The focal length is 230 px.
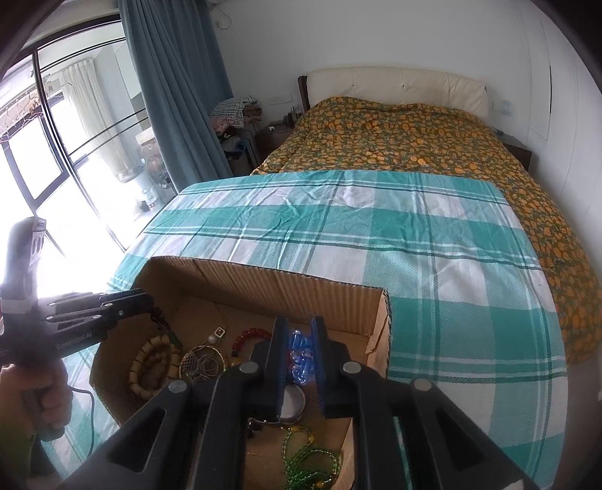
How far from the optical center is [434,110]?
1309mm

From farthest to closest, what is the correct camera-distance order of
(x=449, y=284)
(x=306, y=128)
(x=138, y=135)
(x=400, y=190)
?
1. (x=138, y=135)
2. (x=306, y=128)
3. (x=400, y=190)
4. (x=449, y=284)

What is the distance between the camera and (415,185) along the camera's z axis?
412mm

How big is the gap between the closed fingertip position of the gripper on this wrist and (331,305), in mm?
81

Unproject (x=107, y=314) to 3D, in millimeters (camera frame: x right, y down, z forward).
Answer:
(-152, 43, 136)

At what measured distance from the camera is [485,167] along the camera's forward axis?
2.998 ft

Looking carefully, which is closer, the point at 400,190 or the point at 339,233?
the point at 339,233

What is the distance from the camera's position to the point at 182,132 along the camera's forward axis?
1.360 meters

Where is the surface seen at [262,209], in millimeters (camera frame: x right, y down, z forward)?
(-68, -101, 449)

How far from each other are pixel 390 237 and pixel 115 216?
3.019 m

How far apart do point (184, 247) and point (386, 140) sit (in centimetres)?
140.7

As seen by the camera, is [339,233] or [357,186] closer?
[339,233]

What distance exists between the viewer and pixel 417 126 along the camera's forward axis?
132.5 centimetres

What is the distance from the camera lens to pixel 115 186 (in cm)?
211.6

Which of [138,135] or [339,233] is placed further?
[138,135]

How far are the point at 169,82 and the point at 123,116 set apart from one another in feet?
4.327

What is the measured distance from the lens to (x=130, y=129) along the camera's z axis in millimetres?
1911

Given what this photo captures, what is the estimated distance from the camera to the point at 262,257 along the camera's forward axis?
1.174 ft

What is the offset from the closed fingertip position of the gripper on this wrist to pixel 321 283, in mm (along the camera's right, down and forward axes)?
(19, -19, 55)

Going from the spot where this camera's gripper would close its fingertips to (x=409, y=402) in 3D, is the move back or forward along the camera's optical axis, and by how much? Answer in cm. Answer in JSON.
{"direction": "back", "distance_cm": 7.0}

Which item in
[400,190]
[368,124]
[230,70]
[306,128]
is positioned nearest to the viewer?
[400,190]

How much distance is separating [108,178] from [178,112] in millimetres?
1620

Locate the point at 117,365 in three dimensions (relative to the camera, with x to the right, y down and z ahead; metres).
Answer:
(-0.232, 0.136, 0.210)

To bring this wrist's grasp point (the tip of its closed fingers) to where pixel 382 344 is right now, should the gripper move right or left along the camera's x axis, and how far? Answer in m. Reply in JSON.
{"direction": "right", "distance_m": 0.062}

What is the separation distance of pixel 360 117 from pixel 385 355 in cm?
181.1

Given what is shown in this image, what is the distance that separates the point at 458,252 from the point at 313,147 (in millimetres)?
1358

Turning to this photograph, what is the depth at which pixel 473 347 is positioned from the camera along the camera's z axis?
0.187 metres
